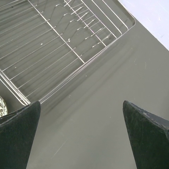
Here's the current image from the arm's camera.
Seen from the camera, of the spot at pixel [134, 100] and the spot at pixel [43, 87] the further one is the spot at pixel [134, 100].
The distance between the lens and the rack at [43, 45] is 42.2 centimetres.
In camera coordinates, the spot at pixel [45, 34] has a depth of 43.7 centimetres.
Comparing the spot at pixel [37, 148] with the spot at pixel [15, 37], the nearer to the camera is the spot at pixel [37, 148].
